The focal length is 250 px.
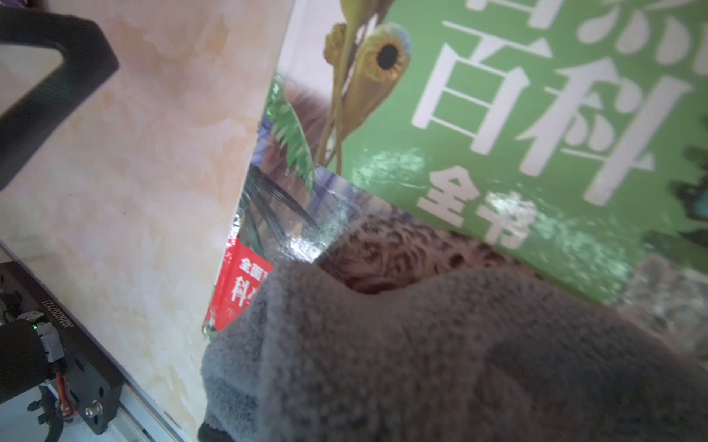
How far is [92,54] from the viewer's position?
0.090 m

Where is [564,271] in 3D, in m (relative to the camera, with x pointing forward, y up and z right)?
(0.077, -0.016, 0.066)

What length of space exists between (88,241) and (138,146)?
0.107 m

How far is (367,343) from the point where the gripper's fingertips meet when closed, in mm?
43

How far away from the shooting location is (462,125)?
0.082 meters

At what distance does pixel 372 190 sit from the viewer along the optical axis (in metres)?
0.095

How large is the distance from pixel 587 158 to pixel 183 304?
0.772 ft

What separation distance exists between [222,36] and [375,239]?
0.143 meters

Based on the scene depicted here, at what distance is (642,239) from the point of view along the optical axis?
7.0 cm

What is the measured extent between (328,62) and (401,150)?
42mm

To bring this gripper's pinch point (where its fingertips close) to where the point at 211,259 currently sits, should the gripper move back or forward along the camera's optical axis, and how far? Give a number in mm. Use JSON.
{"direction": "forward", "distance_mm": 72}

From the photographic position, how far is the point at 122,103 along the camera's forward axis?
0.179 meters

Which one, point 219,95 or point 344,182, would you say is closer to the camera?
point 344,182

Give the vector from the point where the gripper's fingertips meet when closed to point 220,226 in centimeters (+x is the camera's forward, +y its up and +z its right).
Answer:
(6.6, 4.4, -8.8)

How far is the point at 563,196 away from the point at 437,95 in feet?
0.160

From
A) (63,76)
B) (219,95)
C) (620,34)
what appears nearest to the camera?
(620,34)

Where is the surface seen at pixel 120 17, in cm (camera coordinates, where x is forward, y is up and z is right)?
(16.8, 12.6, -16.0)

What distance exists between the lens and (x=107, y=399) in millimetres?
217

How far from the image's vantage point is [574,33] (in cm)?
6.9

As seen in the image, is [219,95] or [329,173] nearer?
[329,173]

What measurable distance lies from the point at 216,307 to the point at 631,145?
0.172 m

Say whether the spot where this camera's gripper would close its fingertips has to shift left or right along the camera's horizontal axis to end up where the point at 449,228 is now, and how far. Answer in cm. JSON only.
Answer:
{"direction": "right", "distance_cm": 3.3}

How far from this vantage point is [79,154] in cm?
20.4

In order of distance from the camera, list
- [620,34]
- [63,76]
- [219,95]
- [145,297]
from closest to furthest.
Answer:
[620,34], [63,76], [219,95], [145,297]

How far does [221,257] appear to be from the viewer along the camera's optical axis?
0.539 ft

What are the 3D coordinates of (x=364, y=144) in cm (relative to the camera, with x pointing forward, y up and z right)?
(9.4, 2.5, 0.4)
